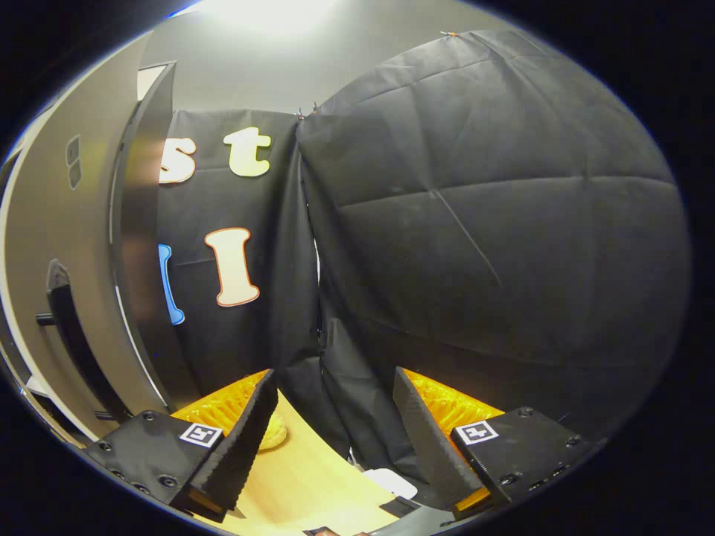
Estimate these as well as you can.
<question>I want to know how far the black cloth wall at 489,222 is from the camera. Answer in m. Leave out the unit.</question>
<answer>0.382</answer>
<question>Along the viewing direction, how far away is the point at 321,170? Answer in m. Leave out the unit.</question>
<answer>0.802</answer>
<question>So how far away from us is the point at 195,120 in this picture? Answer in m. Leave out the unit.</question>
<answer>0.628</answer>
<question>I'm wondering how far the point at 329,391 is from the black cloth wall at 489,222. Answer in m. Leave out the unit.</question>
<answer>0.908</answer>
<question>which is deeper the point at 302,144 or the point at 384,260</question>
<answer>point at 302,144</answer>
